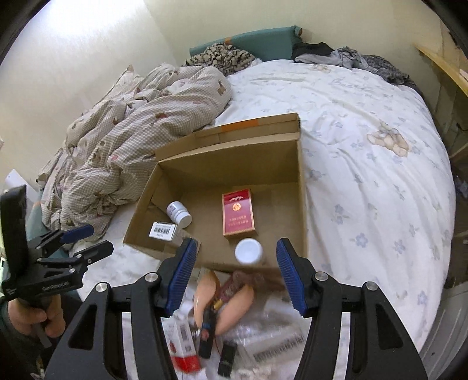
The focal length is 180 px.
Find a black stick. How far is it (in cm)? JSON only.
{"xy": [207, 333], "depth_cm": 17.8}
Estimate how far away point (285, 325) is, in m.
0.179
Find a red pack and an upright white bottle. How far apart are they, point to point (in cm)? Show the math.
Red pack: pixel (237, 212), depth ≈ 30.4 cm
Upright white bottle: pixel (249, 251), depth ≈ 23.4 cm
Offset in the image plane ≈ 4.9 cm
Depth offset = 30.4 - 23.4 = 7.0 cm
Total distance = √(offset in the image plane² + depth offset²) = √(4.9² + 7.0²) = 8.5 cm
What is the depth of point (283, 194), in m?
0.319
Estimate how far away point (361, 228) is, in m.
0.229
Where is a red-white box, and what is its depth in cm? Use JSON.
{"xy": [183, 345], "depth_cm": 17.7}
